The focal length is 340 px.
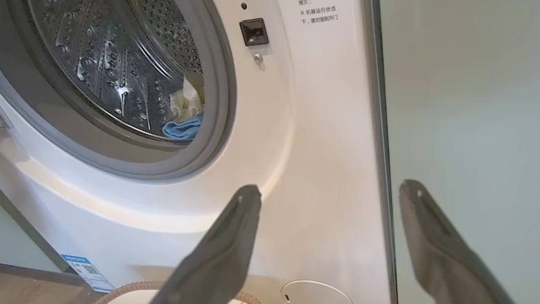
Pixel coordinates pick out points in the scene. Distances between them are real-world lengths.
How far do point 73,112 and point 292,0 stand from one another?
0.40m

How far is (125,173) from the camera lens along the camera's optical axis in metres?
0.50

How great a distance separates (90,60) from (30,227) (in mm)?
306

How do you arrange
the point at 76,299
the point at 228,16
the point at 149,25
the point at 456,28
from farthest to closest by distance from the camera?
1. the point at 76,299
2. the point at 149,25
3. the point at 228,16
4. the point at 456,28

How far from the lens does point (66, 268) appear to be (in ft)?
2.39

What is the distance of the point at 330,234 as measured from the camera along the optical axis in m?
0.40

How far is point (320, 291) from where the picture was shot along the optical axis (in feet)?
1.59

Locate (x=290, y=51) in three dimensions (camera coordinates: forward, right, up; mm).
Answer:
(284, 18, 84)

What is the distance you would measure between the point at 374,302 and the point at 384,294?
0.03 meters

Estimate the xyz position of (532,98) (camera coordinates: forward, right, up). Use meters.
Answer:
(0.232, 0.205, 0.042)

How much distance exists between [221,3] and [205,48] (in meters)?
0.05

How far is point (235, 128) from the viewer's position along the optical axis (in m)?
0.38

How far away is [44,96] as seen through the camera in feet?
1.65

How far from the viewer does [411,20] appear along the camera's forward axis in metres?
0.23

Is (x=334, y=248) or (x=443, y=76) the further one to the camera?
(x=334, y=248)

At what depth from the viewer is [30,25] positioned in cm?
48.8

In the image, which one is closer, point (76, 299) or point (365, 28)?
point (365, 28)

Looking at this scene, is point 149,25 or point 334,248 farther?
point 149,25

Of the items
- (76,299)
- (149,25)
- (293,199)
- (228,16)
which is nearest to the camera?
(228,16)

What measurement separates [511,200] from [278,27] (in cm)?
27.1

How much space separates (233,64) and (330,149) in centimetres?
12.5

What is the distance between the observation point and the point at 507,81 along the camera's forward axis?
232mm

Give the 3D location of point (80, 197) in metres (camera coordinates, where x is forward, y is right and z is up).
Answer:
(0.550, -0.275, -0.068)
